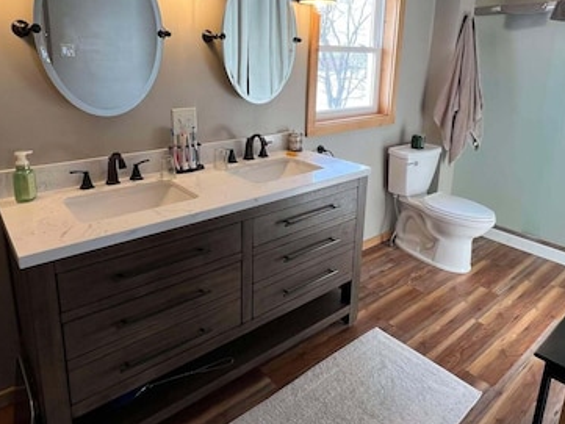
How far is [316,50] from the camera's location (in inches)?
87.2

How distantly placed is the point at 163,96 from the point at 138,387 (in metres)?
1.14

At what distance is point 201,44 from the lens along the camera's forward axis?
1.76 m

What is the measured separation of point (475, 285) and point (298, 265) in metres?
1.45

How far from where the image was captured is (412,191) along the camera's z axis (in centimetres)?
290

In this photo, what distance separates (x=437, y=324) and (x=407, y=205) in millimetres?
925

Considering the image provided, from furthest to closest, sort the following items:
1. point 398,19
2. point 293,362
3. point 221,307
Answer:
point 398,19 → point 293,362 → point 221,307

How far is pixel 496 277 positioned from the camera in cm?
283

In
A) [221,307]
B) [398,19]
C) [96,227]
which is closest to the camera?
[96,227]

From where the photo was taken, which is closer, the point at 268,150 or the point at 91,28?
the point at 91,28

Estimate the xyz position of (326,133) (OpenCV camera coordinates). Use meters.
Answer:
(0.27, -0.50, 2.45)

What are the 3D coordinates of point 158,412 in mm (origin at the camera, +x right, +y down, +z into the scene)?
(-462, 718, 1609)

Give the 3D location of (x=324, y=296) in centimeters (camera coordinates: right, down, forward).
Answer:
(23, 43, 230)

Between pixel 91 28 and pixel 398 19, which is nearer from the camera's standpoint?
pixel 91 28

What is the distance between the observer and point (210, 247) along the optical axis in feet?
4.94

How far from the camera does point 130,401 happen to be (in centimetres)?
165

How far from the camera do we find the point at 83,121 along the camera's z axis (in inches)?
60.9

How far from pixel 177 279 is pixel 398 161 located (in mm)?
1902

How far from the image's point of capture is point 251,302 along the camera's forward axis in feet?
5.71

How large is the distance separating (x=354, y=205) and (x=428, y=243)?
1.20 meters

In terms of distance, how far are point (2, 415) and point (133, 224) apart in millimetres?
1073

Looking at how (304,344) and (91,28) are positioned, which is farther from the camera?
(304,344)

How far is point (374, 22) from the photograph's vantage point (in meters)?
2.58
